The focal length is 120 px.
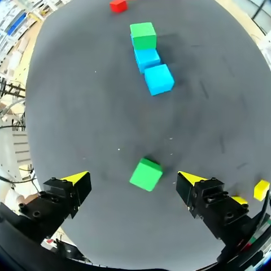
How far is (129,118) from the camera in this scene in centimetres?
16.8

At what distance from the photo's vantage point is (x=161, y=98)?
162mm

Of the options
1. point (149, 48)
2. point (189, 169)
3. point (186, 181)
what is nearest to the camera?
point (186, 181)

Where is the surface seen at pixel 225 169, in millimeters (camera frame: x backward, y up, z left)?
(-149, -58, -146)

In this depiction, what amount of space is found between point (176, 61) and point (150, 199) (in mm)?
224

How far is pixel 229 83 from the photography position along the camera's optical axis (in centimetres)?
14.4

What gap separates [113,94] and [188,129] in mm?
122

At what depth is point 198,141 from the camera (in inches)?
6.13

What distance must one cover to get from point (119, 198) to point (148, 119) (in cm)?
13.3

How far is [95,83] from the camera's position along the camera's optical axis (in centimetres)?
17.4

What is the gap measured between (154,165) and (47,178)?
22.4cm

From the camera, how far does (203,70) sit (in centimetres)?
15.1

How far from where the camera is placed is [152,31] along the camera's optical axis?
0.104 metres

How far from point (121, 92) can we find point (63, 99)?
0.367 feet

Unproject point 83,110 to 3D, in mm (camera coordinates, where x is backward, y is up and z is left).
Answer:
(-178, 39, 84)

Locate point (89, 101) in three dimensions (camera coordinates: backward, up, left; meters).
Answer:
(-0.176, 0.054, 0.074)

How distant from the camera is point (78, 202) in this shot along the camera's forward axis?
0.073 m

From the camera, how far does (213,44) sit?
144mm

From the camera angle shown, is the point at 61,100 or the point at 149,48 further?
the point at 61,100

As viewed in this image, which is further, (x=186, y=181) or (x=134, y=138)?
(x=134, y=138)

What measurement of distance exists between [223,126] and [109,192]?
0.210 meters

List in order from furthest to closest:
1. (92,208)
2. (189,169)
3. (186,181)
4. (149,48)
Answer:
(92,208) → (189,169) → (149,48) → (186,181)

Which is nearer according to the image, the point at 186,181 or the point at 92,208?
the point at 186,181
